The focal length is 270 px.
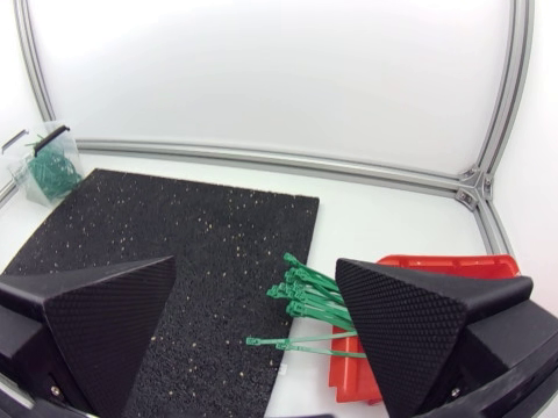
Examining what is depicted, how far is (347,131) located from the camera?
0.526 meters

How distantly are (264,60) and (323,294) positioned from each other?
434mm

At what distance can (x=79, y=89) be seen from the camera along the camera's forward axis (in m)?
0.590

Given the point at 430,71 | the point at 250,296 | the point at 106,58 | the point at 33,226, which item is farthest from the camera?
the point at 106,58

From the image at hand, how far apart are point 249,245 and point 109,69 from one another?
602 mm

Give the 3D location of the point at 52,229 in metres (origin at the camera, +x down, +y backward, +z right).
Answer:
(0.054, -0.430, -0.501)

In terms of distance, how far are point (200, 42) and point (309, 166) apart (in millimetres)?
357

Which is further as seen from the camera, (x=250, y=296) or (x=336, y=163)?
(x=336, y=163)

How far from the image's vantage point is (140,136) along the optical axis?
66.4cm

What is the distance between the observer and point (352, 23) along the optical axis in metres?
0.375

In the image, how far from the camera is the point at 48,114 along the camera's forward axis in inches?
25.16

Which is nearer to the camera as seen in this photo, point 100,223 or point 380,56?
point 380,56

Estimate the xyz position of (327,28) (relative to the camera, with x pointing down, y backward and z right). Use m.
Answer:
(-0.324, -0.392, 0.094)

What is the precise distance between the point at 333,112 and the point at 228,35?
0.868ft

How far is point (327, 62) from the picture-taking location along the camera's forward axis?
43.9cm

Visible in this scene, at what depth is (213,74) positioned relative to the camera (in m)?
0.504

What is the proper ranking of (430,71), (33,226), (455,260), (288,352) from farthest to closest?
(33,226) → (430,71) → (288,352) → (455,260)

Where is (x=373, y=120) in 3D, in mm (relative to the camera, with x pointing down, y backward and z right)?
(-178, -493, 195)

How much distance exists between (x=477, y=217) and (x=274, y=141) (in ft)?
1.598

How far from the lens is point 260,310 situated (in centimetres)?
33.2

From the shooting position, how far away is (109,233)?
42.7cm

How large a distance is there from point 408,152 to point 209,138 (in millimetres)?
467

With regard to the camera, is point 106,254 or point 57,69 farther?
point 57,69
